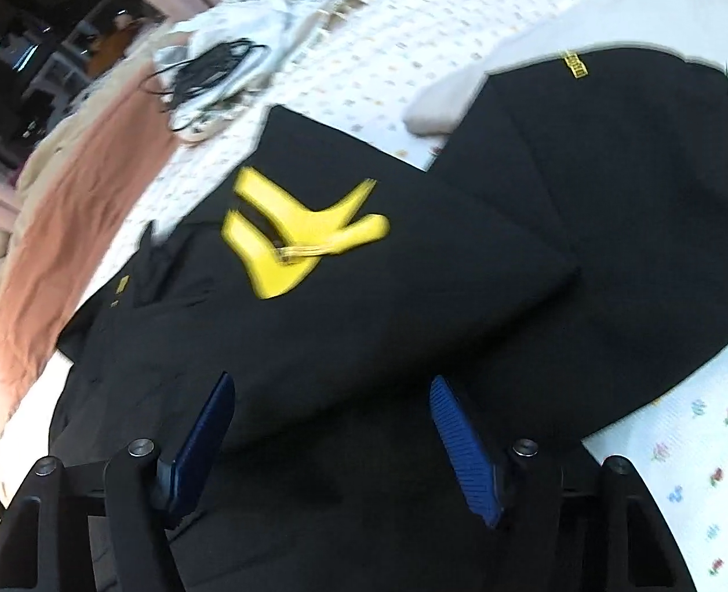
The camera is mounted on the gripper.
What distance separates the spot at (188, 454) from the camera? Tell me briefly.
Roughly 6.8 centimeters from the viewpoint.
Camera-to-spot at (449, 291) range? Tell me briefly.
Looks like 12.8 centimeters.
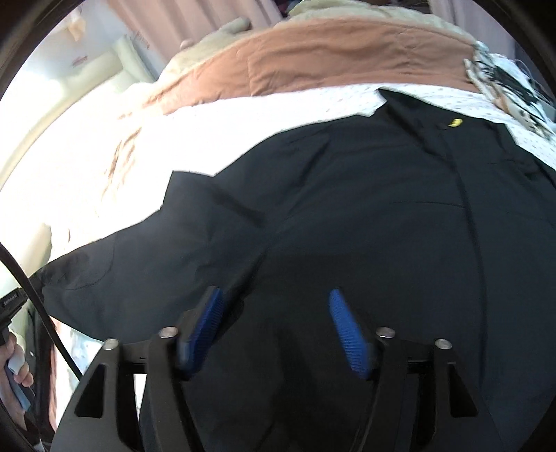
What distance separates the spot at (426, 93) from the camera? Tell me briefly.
Roughly 29.3 centimeters from the viewpoint.
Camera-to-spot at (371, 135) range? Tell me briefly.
Looks like 23.1 centimeters.
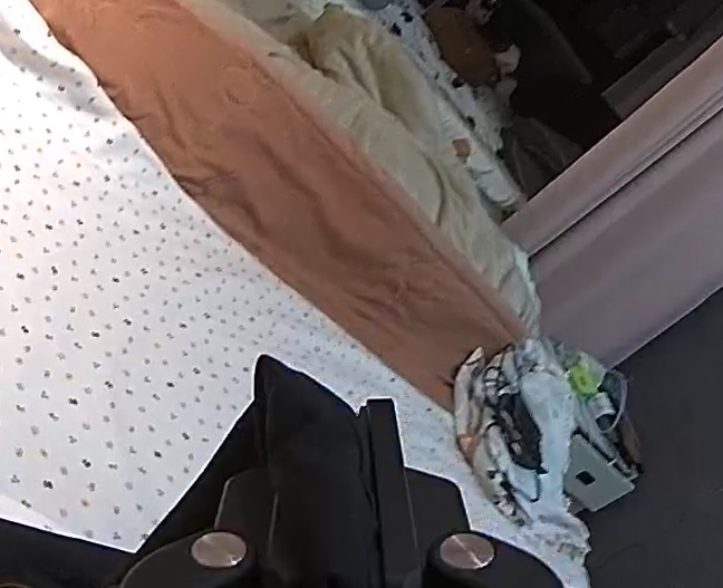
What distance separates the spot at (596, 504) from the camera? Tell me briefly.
Roughly 187.9 centimeters from the viewpoint.
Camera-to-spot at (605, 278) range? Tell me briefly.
Looks like 182.8 centimeters.
